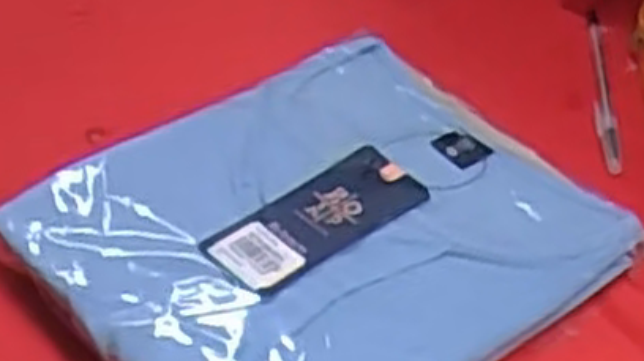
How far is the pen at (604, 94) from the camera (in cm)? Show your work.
Edges: (590, 14), (615, 176)
Real size parallel to the image plane: about 9.8 cm
Size in pixels = sqrt((615 - 590)^2 + (176 - 14)^2) = 164 px
Focal length: about 1120 px
Distance = focal length * real size / size in pixels = 1120 * 9.8 / 164 = 66.9 cm
